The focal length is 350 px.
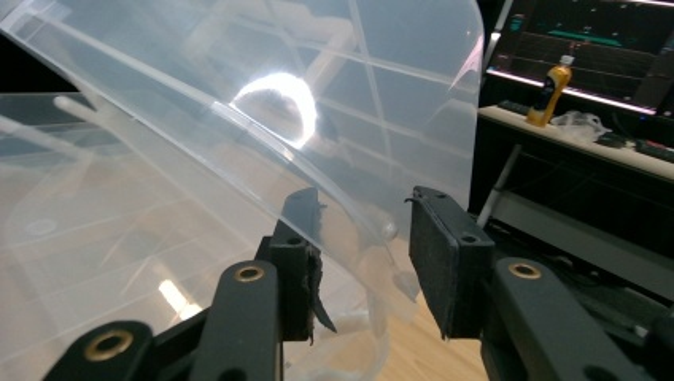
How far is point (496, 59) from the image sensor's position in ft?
4.804

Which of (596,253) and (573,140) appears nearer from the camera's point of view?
(573,140)

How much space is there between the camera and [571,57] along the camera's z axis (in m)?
1.213

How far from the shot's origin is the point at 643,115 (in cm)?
124.0

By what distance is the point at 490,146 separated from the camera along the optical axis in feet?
5.833

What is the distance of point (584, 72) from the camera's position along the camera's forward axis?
130.3 cm

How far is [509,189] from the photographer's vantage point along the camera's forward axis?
1585 mm

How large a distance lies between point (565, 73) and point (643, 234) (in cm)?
99.4

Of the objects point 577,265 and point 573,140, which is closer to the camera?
point 573,140

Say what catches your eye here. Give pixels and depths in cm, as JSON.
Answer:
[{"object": "orange bottle", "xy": [552, 91], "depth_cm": 110.9}]

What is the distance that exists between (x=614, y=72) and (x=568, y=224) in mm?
604

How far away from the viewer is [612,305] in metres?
1.569

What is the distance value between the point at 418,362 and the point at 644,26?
149.2 centimetres

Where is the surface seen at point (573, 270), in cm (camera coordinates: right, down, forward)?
(120.8, 41.1, 175.2)

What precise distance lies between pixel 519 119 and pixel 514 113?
0.119 meters

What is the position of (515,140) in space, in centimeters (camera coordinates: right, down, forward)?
(52.4, -14.6, 100.5)

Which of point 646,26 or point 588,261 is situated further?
point 588,261

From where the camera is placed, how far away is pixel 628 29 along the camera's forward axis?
1.205 meters
